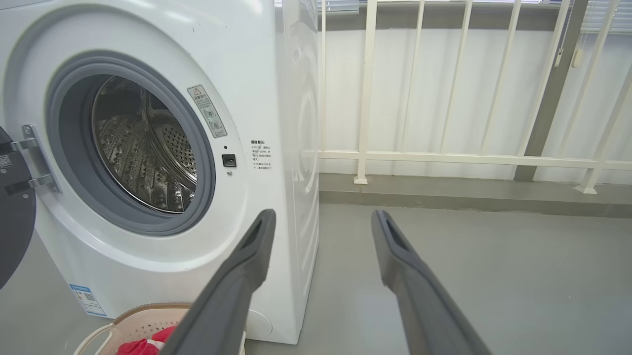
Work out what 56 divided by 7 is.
56 divided by 7 is 8.
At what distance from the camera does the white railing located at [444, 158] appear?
About 124.2 cm.
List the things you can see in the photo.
I can see a white washing machine, a cream basket with something red in it, a white railing, a pale wall, a grey floor and two dark gripper fingers.
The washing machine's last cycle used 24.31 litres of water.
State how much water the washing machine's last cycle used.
24.31 litres.
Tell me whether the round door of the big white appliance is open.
Yes, the round door is open.
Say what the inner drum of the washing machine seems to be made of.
Shiny metal, probably stainless steel.
